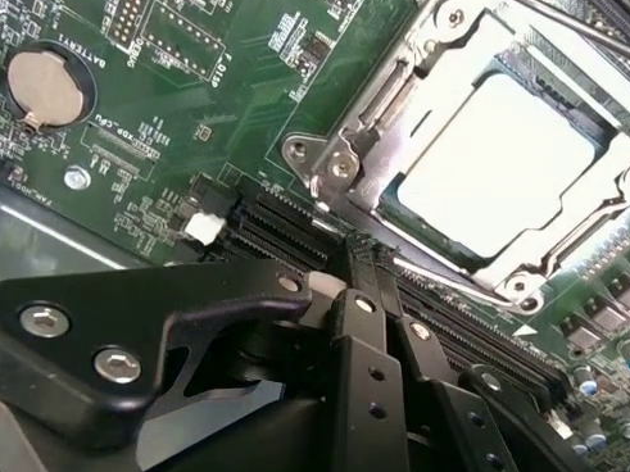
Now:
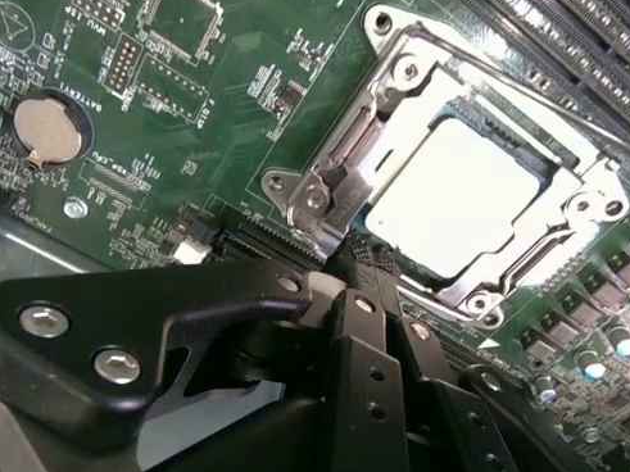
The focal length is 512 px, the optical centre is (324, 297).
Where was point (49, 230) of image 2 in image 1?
[48, 202]
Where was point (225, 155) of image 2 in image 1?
[242, 119]
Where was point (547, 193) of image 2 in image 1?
[601, 161]
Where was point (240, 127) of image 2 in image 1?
[260, 86]
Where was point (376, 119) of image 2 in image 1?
[413, 76]
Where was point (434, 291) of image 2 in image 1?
[469, 272]
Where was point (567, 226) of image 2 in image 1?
[622, 199]
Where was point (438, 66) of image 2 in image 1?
[487, 12]
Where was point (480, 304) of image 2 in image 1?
[519, 287]
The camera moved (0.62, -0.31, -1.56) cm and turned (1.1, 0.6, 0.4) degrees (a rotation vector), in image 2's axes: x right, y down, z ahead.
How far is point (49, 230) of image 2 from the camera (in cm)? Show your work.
Same point in image 1: (48, 202)
Lens distortion: small
Without the rotation = (48, 202) rotated by (-1.1, -0.6, -0.4) degrees = (41, 214)
Disparity in y = 214 - 230 = -16 px
Pixels from centre = 214 - 297 = -83 px
Depth = (focal length * move down - pixels from centre * move ahead) / disparity = (512 * (-0.31) - (-83) * (-1.56)) / (-16) = (-158.72 - 129.48) / (-16) = -288.2 / (-16) = 18.0 cm
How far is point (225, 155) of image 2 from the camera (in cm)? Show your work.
Same point in image 1: (242, 119)
Lens distortion: small
Without the rotation = (242, 119) rotated by (-1.1, -0.6, -0.4) degrees = (236, 130)
Disparity in y = 130 - 155 = -25 px
Pixels from centre = 130 - 297 = -167 px
Depth = (focal length * move down - pixels from centre * move ahead) / disparity = (512 * (-0.31) - (-167) * (-1.56)) / (-25) = (-158.72 - 260.52) / (-25) = -419.24 / (-25) = 16.8 cm
